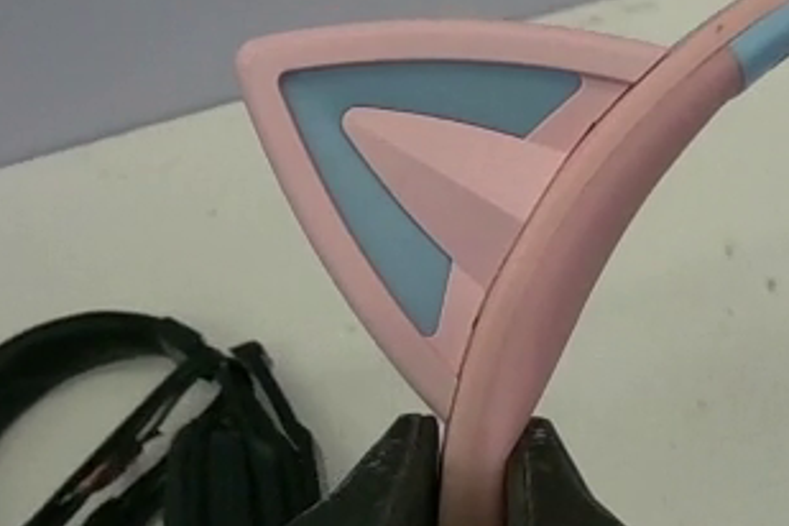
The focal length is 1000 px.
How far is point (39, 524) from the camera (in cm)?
39.5
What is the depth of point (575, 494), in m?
0.11
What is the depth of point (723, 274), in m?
0.47
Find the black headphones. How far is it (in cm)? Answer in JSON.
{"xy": [238, 471], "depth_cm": 37.5}
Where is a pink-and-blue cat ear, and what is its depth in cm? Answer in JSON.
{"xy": [414, 139], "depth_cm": 12.5}
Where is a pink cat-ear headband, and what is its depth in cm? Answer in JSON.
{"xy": [465, 164], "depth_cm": 12.5}
